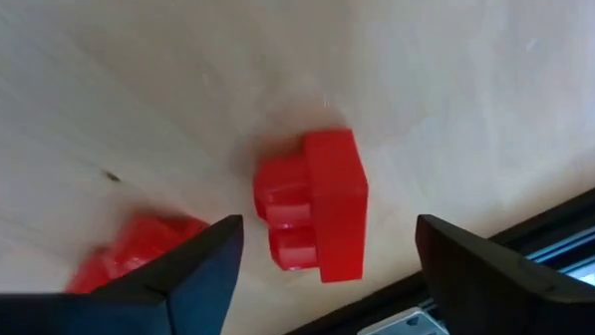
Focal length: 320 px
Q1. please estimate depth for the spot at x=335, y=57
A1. Roughly 11.0 cm from the viewpoint.

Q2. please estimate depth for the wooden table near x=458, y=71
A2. Roughly 12.4 cm from the viewpoint.

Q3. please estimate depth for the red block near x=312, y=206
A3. Roughly 11.4 cm from the viewpoint.

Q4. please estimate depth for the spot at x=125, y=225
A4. Roughly 14.4 cm from the viewpoint.

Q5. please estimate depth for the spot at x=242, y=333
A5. Roughly 25.0 cm from the viewpoint.

